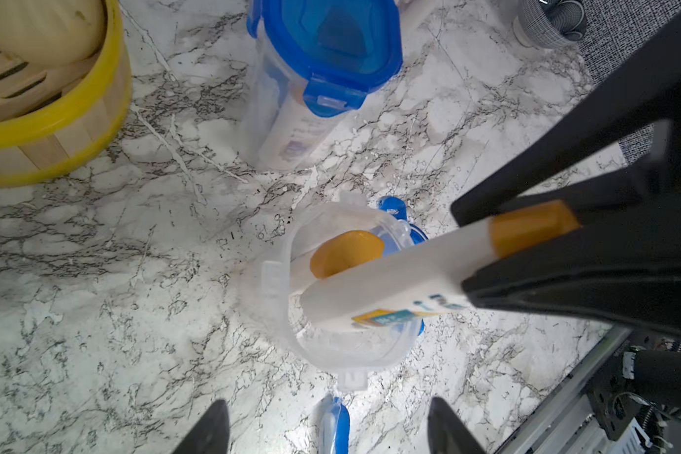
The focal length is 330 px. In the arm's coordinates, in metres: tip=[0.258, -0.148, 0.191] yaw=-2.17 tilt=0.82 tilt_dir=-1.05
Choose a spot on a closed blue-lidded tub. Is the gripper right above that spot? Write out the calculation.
Closed blue-lidded tub: at (325, 22)
Where the gripper would land: (224, 353)
Gap right in the picture ≈ 0.017 m
Gap up in the picture ≈ 0.164 m
Picture right, in the arm's axes = (cos(yaw), sin(yaw)) = (cos(-2.17), sin(-2.17)) = (-0.564, -0.826)
Picture up, in the arm's axes = (-sin(yaw), cos(yaw)) = (0.826, -0.564)
Move = gap right · picture right + gap up · picture up = 0.017 · (-0.564, -0.826) + 0.164 · (0.826, -0.564) = (0.126, -0.107) m
Target = tip + move = (0.258, -0.148) + (0.126, -0.107) = (0.384, -0.255) m
Length of the move = √(0.126² + (-0.107)²) = 0.165 m
Lined up (within 0.02 m)? 0.165 ≥ 0.02, so no
